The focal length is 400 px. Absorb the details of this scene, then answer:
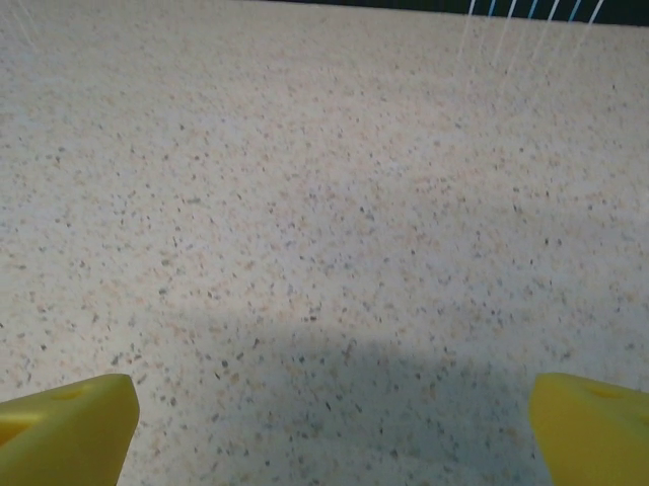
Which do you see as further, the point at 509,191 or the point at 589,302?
the point at 509,191

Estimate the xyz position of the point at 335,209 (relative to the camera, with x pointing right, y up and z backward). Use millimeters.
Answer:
(5, 22, -225)

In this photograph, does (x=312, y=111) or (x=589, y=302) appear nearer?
(x=589, y=302)

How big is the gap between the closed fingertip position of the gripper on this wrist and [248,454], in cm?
7.7

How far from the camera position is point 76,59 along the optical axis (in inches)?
13.11

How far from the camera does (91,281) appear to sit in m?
0.20

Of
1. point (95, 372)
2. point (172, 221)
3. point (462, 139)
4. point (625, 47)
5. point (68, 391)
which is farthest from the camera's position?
point (625, 47)

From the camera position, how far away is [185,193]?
0.766ft

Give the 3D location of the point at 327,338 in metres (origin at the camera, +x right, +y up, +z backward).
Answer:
(0.000, -0.041, -0.177)

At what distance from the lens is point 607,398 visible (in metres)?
0.07

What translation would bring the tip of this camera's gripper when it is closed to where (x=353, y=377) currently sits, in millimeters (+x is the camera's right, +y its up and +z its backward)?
(10, -20, -73)

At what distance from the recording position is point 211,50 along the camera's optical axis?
0.34 m

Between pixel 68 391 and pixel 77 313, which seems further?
pixel 77 313

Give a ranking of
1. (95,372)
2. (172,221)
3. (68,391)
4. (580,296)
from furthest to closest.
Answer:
(172,221), (580,296), (95,372), (68,391)

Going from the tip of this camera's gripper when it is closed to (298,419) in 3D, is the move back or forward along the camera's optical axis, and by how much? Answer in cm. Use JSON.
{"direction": "forward", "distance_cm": 6.3}

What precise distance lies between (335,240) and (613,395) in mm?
148

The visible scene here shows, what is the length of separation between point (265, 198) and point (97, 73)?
208 mm

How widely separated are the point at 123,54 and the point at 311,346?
1.036 ft

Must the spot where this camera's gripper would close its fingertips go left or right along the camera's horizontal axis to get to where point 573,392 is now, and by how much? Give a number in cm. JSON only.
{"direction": "right", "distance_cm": 4.8}

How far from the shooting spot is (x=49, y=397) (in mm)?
79

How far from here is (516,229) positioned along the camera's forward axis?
0.707ft

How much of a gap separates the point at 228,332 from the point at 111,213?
108mm

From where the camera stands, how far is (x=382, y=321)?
18.2 cm

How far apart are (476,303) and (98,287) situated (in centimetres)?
18.3

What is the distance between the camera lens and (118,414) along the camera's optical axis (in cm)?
8.7

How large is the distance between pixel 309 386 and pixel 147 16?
39.6cm

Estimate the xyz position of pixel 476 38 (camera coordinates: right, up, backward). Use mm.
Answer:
(134, 186, -351)
